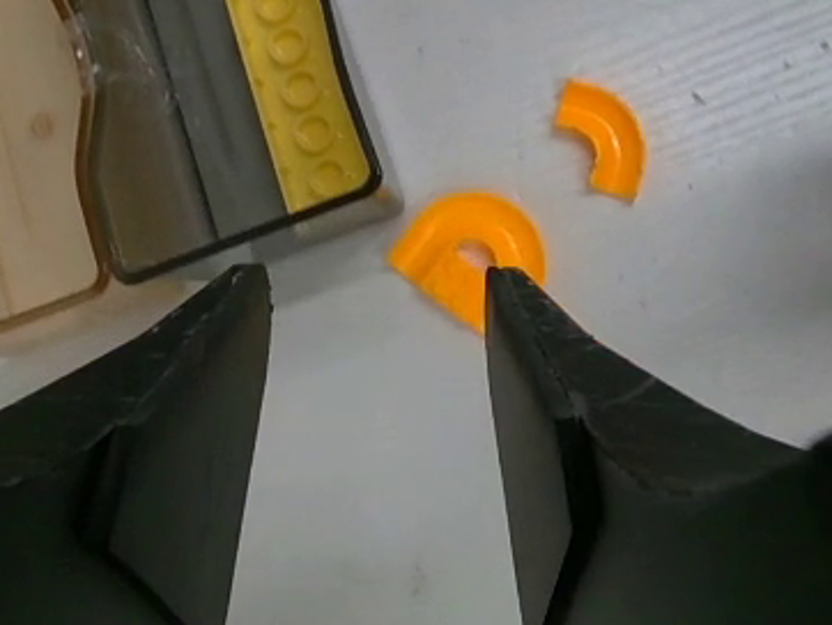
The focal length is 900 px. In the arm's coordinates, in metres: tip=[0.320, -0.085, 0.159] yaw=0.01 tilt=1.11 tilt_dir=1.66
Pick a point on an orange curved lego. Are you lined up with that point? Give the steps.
Orange curved lego: at (430, 256)
Where the gripper would land if it went straight down: (467, 333)
Error right in the picture ≈ -0.010 m
Error up in the picture ≈ 0.024 m
Picture right, in the arm's axes = (cos(yaw), sin(yaw)) = (cos(0.01), sin(0.01)) = (1.000, 0.010)
Picture up, in the arm's axes = (-sin(yaw), cos(yaw)) = (-0.010, 1.000)
Move = error right × picture right + error up × picture up = -0.010 × (1.000, 0.010) + 0.024 × (-0.010, 1.000) = (-0.010, 0.024) m
Goal = tip + move = (0.320, -0.085) + (-0.010, 0.024) = (0.310, -0.061) m
Length of the move = √((-0.010)² + 0.024²) = 0.026 m
Lined up (within 0.02 m)? 0.026 ≥ 0.02, so no
